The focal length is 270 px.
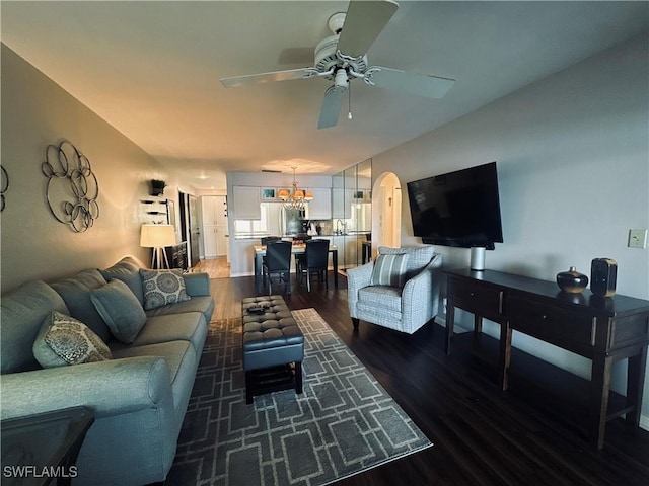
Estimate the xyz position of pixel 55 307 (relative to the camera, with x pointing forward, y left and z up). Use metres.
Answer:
(1.56, 1.57, -0.37)

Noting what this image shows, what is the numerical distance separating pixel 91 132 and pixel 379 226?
4.38 m

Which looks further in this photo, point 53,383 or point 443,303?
point 443,303

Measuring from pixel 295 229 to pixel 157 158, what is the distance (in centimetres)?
331

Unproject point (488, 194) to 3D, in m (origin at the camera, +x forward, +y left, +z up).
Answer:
(2.43, -1.49, 0.44)

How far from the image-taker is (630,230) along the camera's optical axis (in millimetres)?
1721

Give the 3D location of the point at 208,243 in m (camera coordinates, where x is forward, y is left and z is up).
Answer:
(9.37, 4.07, -0.02)

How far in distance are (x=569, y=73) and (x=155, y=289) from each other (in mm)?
3940

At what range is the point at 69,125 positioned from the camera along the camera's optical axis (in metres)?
2.28

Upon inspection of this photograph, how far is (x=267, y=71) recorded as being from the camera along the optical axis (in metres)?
2.01

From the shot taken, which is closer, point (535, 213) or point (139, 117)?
point (535, 213)

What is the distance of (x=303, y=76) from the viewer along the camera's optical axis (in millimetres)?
1562

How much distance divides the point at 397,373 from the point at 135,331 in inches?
81.4

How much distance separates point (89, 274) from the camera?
215cm

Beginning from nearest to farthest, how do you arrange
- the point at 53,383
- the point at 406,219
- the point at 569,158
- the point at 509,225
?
the point at 53,383, the point at 569,158, the point at 509,225, the point at 406,219

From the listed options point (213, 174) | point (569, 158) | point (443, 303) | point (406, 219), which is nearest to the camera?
point (569, 158)

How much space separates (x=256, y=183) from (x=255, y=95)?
421cm

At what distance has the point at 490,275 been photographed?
2326 millimetres

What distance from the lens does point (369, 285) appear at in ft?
10.6

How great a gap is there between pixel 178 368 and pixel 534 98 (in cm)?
333

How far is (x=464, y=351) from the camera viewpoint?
2590 mm

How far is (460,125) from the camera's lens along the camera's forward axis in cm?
295
